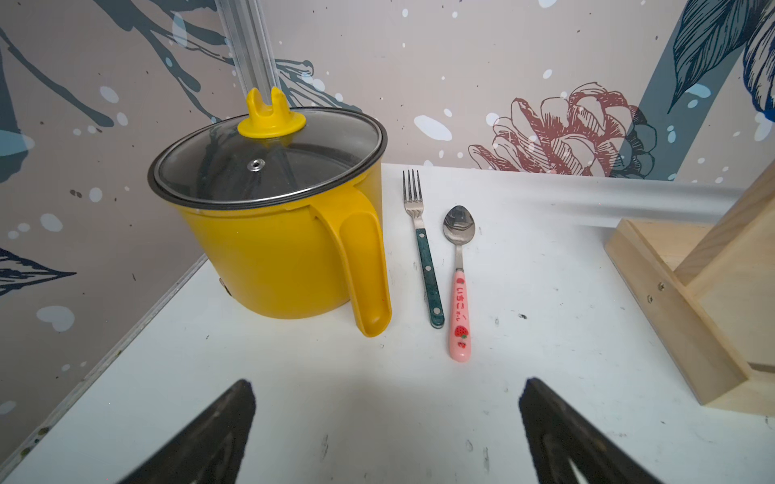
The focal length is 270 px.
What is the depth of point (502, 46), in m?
0.365
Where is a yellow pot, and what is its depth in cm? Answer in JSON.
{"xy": [294, 249], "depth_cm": 17.3}
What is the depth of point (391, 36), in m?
0.381
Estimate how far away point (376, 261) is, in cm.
16.9
